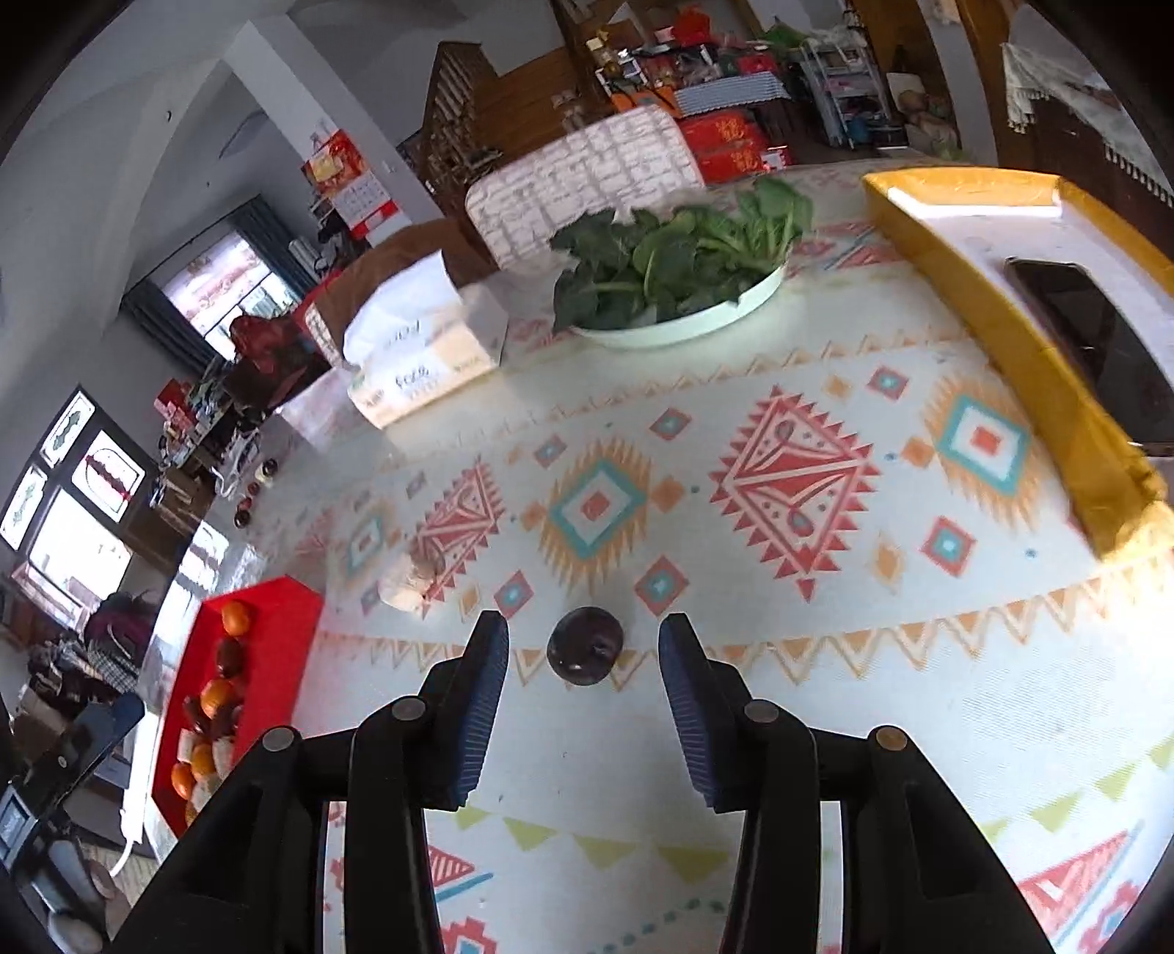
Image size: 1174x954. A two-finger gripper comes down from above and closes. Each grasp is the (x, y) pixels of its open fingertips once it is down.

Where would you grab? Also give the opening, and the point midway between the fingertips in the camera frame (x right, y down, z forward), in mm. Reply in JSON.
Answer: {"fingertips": [[546, 636], [644, 664]], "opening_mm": 44, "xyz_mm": [4, 54, 163]}

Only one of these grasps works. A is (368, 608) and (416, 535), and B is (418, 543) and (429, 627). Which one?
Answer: B

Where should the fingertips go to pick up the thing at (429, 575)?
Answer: [[390, 627], [440, 547]]

